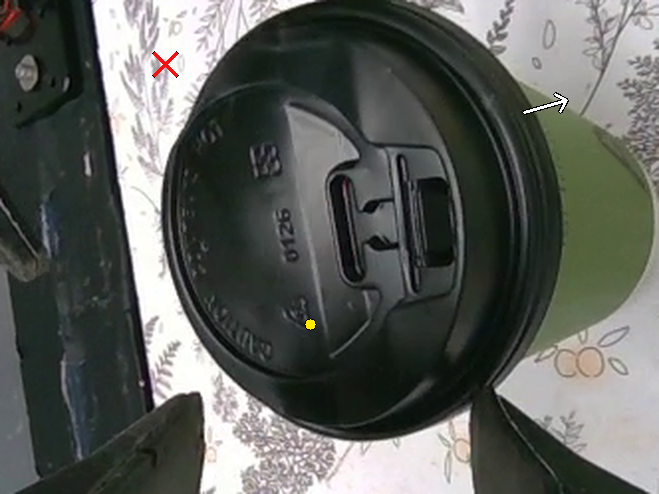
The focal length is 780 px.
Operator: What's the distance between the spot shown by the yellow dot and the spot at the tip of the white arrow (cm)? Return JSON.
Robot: {"answer_cm": 13.8}
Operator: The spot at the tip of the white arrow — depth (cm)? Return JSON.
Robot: {"answer_cm": 24.7}
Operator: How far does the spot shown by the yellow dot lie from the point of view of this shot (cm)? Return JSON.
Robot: {"answer_cm": 15.2}
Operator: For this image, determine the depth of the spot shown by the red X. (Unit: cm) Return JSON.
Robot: {"answer_cm": 37.9}
